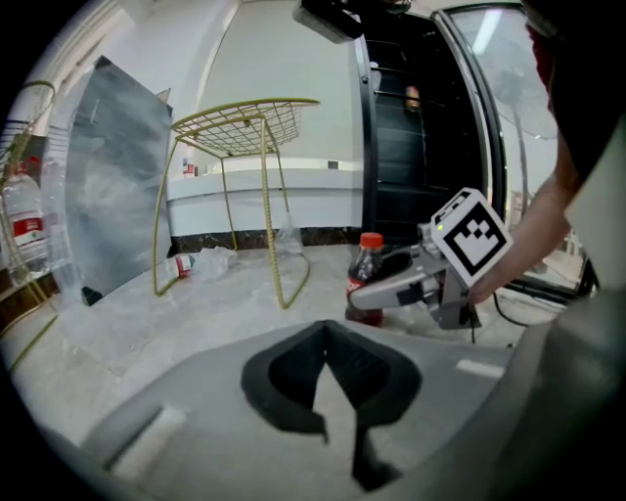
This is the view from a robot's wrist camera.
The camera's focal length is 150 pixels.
Q1. Let me know the depth of the floor seen at [195, 322]. In cm, please. Answer in a sentence.
A1. In this image, the depth of the floor seen at [195, 322] is roughly 21.4 cm.

Q2. Camera distance of the soda bottle seen at [368, 274]? In cm, please. Answer in a sentence.
A2. The camera sees the soda bottle seen at [368, 274] at a depth of 18.3 cm.

Q3. Report the depth value at the fridge seen at [420, 147]. In cm, please. Answer in a sentence.
A3. Along the camera's viewing axis, the fridge seen at [420, 147] is 45.3 cm out.

Q4. The point at [439, 232] or the point at [253, 315]: which one is nearer the camera? Answer in a sentence.
A4. Looking at the point at [439, 232] and the point at [253, 315], what sits nearer the lens is the point at [439, 232].

Q5. checking depth order, the point at [453, 255] or the point at [336, 293] nearer the camera? Answer in a sentence.
A5. Between the point at [453, 255] and the point at [336, 293], the one more in the foreground is the point at [453, 255].

Q6. is the point at [349, 325] nearer to camera compared to the point at [251, 135]
A6. Yes.

Q7. depth from camera for the point at [258, 303]
In cm, please. Tell me briefly.
A7. The point at [258, 303] sits 28.9 cm from the camera.

